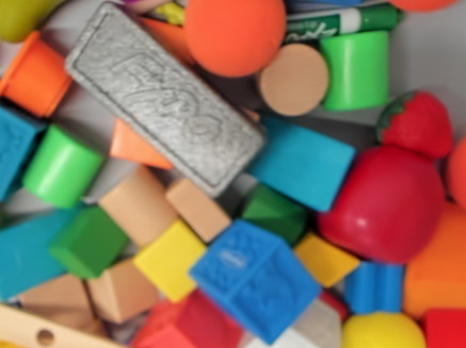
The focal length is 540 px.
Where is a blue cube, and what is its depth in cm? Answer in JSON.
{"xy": [247, 271], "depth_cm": 33.2}
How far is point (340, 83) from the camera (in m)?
0.346
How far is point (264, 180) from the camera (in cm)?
37.2
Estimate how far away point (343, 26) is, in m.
0.352
